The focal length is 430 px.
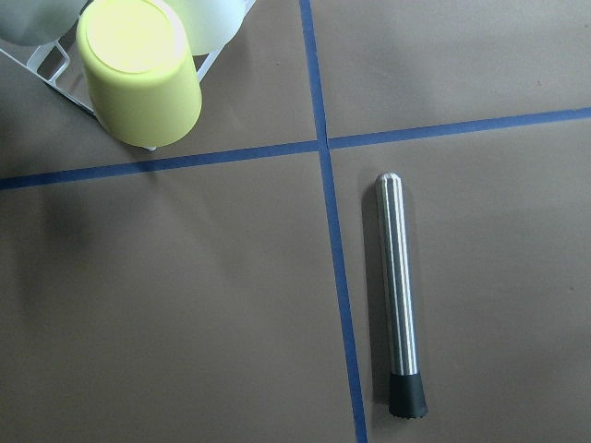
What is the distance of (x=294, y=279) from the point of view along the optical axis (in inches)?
15.00

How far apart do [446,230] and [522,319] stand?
0.105 m

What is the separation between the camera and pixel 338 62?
38.9 cm

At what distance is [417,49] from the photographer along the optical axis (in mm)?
391

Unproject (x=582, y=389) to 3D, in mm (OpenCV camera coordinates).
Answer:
(257, 149, 383)

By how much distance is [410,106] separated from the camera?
38.9 cm

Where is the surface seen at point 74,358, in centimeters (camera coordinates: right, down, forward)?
(-19.3, 11.7, 37.3)

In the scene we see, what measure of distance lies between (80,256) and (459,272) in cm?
33.6

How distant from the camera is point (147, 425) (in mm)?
373

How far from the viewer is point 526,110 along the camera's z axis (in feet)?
1.284

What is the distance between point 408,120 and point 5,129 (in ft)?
1.182

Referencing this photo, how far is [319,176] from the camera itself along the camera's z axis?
385 millimetres

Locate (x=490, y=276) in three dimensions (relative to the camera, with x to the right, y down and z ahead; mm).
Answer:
(175, 47, 385)

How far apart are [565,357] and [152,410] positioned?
369mm

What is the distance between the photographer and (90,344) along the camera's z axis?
374 mm

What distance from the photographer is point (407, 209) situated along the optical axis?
386 millimetres

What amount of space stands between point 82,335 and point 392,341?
0.269 meters

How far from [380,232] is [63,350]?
29.6cm
